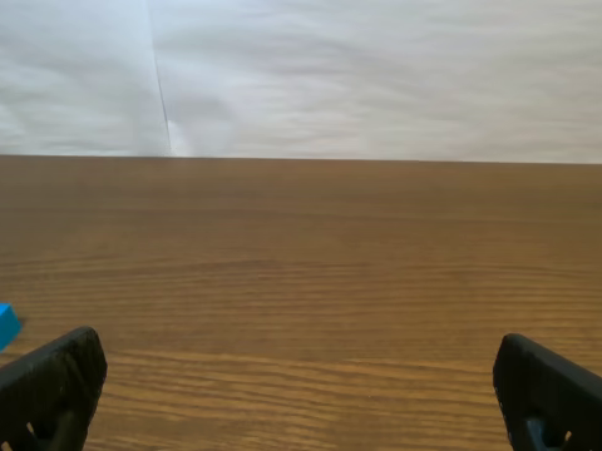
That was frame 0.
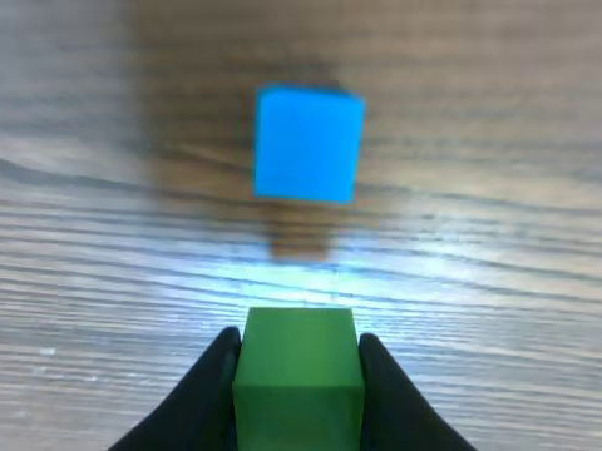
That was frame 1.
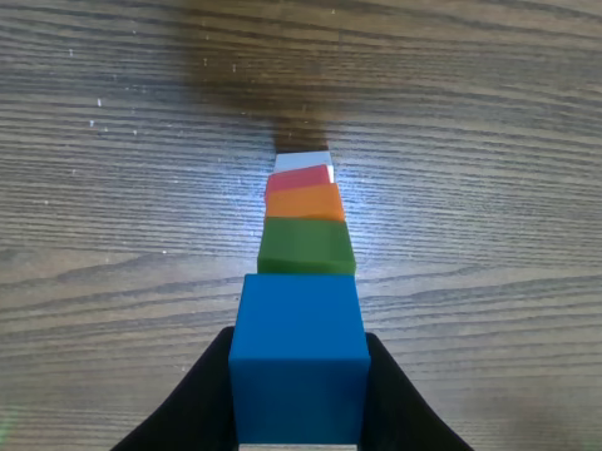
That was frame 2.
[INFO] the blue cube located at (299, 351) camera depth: 7.8 centimeters.
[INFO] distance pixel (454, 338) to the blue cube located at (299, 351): 19.7 centimeters.
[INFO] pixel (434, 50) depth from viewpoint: 18.2 centimeters.
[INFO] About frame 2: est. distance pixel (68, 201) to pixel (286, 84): 12.6 centimeters.
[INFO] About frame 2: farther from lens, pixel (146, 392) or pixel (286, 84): Pixel (146, 392).
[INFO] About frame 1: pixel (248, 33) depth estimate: 11.9 centimeters.
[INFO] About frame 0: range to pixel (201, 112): 60.7 centimeters.
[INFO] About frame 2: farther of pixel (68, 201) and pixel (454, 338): Pixel (454, 338).
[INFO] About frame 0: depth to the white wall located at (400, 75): 56.2 centimeters.
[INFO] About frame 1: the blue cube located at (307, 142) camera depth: 10.8 centimeters.
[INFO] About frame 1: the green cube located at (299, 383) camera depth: 8.0 centimeters.
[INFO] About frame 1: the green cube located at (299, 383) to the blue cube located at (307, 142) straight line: 6.0 centimeters.
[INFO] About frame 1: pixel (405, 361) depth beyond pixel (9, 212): 2.3 centimeters.
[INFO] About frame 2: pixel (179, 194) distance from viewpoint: 20.8 centimeters.
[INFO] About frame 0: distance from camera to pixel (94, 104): 61.1 centimeters.
